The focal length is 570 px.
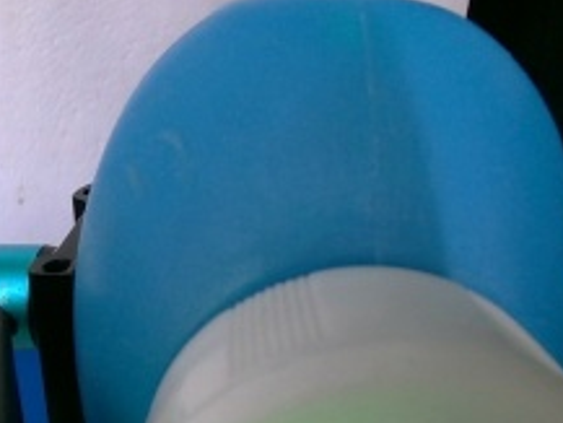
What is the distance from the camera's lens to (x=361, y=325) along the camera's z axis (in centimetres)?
6.5

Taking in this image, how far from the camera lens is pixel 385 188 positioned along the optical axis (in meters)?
0.08

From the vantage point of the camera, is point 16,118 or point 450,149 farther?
point 16,118

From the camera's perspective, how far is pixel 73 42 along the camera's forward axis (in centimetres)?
26.8

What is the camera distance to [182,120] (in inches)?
3.29

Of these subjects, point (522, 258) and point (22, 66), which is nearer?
point (522, 258)

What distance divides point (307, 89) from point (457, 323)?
0.04 meters

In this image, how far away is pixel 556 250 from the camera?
90mm

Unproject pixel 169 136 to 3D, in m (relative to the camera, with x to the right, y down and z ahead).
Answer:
(-0.017, -0.011, 0.083)

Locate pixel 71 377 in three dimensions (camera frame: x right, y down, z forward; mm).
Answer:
(-38, 30, 99)

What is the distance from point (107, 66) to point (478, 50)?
0.22 metres

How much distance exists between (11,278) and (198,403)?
2.24 inches

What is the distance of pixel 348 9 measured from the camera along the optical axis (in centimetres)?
9.3

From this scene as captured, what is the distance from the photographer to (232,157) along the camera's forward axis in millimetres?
81

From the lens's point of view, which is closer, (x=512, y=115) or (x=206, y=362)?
(x=206, y=362)

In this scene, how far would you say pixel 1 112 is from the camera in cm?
27.5

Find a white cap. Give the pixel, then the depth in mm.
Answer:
(385,413), 54 mm

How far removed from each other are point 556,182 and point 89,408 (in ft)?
0.27
